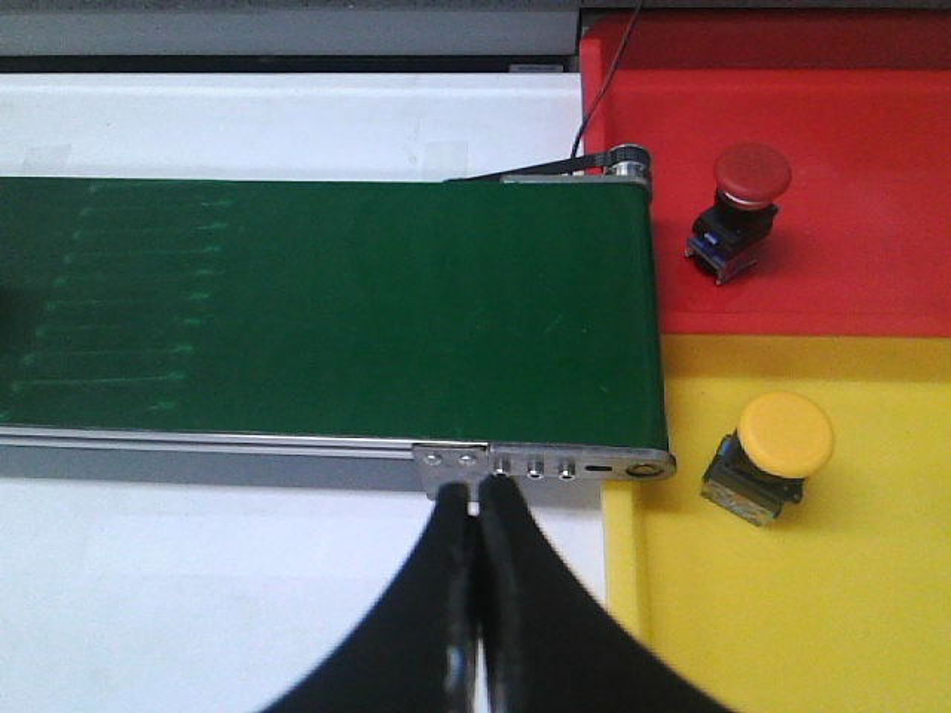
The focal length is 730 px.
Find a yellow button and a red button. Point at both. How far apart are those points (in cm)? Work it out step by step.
Yellow button: at (783, 431), depth ≈ 30.3 cm
Red button: at (754, 174), depth ≈ 37.0 cm
Gap across the image ≈ 12.2 cm
Depth gap = 37.0 − 30.3 = 6.7 cm
Straight-line distance = √(gap across the image² + depth gap²) = √(12.2² + 6.7²) = 13.9 cm
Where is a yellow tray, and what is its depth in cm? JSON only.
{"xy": [818, 609], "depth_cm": 33.9}
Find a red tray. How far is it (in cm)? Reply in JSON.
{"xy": [843, 89], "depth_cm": 50.4}
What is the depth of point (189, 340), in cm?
35.0
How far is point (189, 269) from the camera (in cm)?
37.0
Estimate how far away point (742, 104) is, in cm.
50.3
